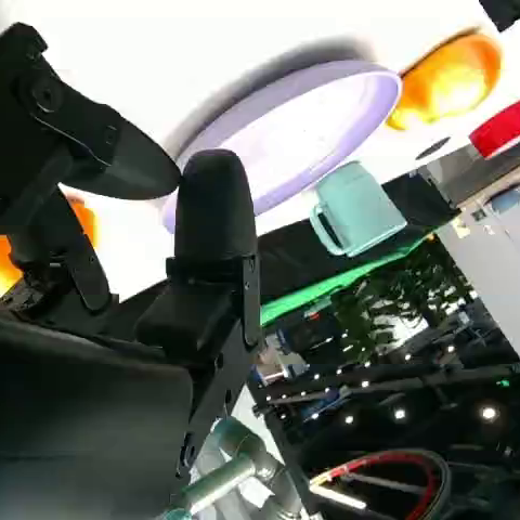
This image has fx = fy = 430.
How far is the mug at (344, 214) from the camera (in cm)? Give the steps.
Actual size ≈ 9.2 cm
Edges: (316, 234), (383, 189)
Size in pixels = √((383 − 316)² + (234 − 189)²) = 81 px
Distance = focal length × actual size ÷ size in pixels = 430 × 9.2 ÷ 81 = 48.8 cm
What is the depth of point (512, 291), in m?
2.26
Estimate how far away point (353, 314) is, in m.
3.89
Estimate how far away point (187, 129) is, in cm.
25.4
